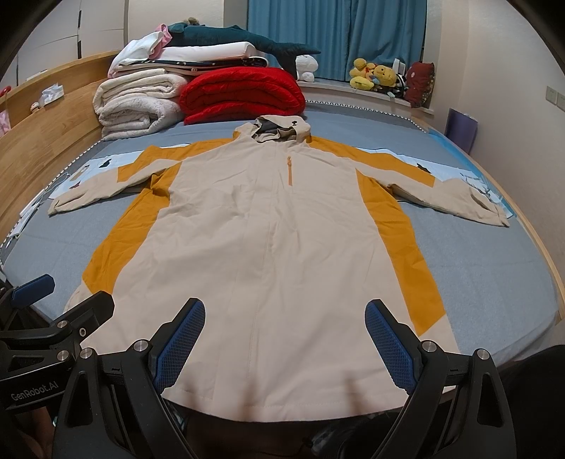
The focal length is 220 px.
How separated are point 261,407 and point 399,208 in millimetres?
447

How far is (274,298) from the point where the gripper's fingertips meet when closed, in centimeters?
14.9

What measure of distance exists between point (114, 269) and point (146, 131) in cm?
85.7

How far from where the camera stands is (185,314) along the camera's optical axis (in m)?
0.090

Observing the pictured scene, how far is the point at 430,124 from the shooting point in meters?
1.162

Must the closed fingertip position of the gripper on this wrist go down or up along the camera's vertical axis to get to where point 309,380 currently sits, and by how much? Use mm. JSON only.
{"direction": "down", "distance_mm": 116}

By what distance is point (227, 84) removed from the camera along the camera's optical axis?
72.6 centimetres

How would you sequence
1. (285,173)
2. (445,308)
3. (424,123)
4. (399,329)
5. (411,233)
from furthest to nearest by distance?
1. (424,123)
2. (285,173)
3. (411,233)
4. (445,308)
5. (399,329)

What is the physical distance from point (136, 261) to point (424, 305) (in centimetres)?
45.6

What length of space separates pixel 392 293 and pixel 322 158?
0.429 meters

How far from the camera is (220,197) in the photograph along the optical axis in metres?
0.425

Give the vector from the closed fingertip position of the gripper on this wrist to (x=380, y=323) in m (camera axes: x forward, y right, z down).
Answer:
(-0.041, 0.043, 0.003)

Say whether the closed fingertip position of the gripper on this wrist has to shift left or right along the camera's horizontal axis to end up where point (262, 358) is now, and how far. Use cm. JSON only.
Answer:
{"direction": "left", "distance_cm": 2.5}

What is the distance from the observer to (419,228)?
39.3 centimetres

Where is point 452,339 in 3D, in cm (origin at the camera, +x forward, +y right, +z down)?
(21.3, 23.6, 14.1)

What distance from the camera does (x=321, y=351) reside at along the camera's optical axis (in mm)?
223

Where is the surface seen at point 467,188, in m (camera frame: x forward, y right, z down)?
(0.493, 0.579, -0.160)

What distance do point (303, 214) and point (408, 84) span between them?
4.983 ft

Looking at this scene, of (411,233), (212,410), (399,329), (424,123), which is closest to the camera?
(399,329)

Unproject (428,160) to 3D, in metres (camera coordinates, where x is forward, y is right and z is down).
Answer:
(0.691, 0.574, -0.312)

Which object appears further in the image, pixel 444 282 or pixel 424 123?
pixel 424 123

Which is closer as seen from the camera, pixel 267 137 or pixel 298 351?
pixel 298 351

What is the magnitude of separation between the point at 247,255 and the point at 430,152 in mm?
933

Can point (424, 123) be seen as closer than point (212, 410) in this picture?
No

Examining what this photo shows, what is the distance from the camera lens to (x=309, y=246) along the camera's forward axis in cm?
33.7

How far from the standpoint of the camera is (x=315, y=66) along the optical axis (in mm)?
1115

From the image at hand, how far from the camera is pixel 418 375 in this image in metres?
0.054
